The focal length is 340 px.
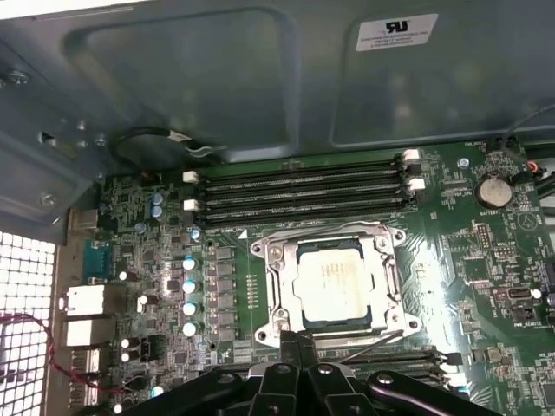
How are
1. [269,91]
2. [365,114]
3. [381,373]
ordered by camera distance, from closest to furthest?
[381,373] → [269,91] → [365,114]

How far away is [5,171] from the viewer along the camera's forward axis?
0.150m

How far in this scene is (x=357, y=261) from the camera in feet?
0.710

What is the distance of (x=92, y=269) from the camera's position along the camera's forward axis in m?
0.226

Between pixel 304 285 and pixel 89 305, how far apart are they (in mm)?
129

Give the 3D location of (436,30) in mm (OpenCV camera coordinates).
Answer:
(65, -74, 139)

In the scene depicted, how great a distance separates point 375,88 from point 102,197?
7.74 inches

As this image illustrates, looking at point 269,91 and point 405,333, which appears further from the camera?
point 405,333

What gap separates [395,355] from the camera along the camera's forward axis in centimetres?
20.6

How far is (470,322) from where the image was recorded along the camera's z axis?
0.210m

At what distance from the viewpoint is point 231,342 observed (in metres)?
0.217

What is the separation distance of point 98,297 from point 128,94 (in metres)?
0.119

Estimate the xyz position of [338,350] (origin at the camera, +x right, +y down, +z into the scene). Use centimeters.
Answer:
(3.7, 8.5, 21.0)

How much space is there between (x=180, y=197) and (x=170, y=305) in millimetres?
75

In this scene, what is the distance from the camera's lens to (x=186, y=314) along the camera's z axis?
0.216 m

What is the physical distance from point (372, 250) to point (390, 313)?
39mm

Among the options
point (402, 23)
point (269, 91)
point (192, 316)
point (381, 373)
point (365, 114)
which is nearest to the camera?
point (381, 373)

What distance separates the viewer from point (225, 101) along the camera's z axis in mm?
179

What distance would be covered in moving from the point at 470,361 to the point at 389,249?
0.081 m

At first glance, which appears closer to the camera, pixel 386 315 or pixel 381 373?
pixel 381 373

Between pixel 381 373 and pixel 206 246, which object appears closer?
pixel 381 373

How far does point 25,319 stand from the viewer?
17.5 centimetres

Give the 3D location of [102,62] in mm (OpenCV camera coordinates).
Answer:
(-74, -63, 144)
